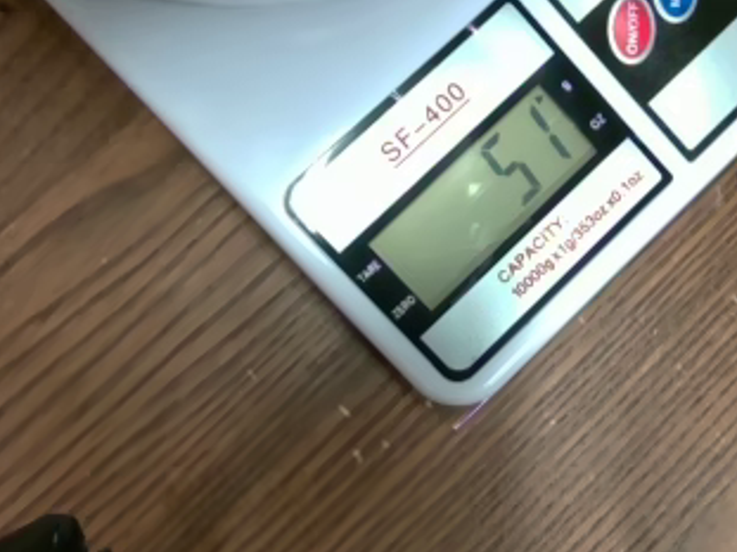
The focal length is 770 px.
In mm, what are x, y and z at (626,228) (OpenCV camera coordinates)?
(57, -11, 165)

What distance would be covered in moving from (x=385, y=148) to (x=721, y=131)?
76 mm

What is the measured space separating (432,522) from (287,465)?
0.04 metres

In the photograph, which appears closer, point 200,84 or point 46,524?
point 46,524

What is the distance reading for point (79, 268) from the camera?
186 mm

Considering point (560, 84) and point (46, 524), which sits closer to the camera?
point (46, 524)

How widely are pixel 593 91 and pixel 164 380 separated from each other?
0.12 m

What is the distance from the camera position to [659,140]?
0.17 metres

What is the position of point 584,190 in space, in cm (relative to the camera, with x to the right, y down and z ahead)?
(4.7, -1.9, 16.5)

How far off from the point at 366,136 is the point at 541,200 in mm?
40

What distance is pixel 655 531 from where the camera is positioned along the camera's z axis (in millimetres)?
173

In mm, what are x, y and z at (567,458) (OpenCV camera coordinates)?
(47, 43, 175)

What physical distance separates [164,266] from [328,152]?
0.163ft

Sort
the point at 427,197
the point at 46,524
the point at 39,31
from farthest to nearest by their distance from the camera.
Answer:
1. the point at 39,31
2. the point at 427,197
3. the point at 46,524

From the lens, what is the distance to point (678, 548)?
172 mm

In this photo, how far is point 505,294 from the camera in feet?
0.54

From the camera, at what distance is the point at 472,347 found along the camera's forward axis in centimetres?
16.4

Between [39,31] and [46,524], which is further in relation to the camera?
[39,31]

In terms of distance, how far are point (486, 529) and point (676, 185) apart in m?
0.09

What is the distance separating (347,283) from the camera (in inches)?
6.43

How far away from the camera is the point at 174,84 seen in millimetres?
166

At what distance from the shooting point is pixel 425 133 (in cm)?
16.4

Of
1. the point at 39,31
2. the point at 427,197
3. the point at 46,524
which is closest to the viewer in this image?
the point at 46,524
